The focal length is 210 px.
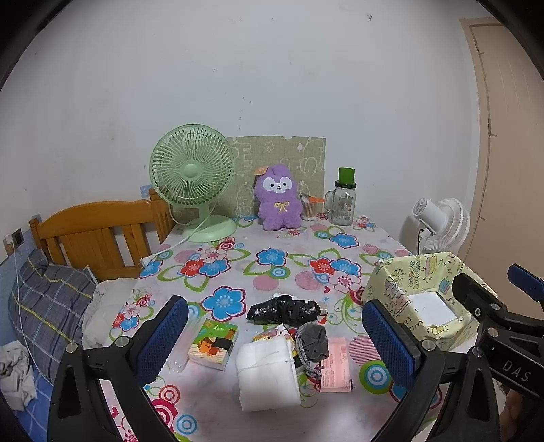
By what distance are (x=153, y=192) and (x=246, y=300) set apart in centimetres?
52.0

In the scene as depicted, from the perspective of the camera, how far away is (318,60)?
1.768ft

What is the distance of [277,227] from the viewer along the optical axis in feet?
2.098

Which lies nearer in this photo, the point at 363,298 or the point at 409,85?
the point at 363,298

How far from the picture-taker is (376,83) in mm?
587

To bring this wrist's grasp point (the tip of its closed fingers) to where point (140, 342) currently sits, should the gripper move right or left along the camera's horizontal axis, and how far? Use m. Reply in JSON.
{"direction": "left", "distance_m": 0.054}

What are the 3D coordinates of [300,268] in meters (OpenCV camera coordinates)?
(0.059, 0.069, 0.459)

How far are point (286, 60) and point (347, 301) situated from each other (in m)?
0.758

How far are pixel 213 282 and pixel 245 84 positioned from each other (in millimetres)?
624

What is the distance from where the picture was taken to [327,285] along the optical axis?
402mm

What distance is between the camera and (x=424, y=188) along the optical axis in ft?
2.673

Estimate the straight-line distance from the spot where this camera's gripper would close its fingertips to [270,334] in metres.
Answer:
0.179

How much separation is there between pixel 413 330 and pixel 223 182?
0.505 meters

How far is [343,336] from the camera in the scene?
28.8cm

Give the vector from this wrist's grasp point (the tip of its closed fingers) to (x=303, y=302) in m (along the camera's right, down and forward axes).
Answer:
(0.045, 0.064, 0.175)

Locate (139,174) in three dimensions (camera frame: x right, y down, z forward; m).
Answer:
(-0.495, -0.232, 0.629)

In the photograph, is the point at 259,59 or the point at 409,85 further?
the point at 409,85

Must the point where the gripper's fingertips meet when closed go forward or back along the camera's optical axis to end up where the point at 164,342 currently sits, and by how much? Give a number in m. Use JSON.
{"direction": "back", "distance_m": 0.054}

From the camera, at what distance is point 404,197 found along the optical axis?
820mm

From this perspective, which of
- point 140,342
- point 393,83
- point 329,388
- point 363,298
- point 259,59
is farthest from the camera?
point 393,83

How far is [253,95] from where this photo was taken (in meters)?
0.582

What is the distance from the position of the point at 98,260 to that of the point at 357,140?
1208 mm

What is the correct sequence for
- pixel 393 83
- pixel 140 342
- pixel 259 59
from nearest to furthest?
pixel 140 342
pixel 259 59
pixel 393 83

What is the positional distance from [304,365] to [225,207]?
62.1 centimetres

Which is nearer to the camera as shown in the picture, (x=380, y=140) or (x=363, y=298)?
(x=363, y=298)

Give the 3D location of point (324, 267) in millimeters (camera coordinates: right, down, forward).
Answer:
(113, 67, 462)

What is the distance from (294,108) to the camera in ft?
2.031
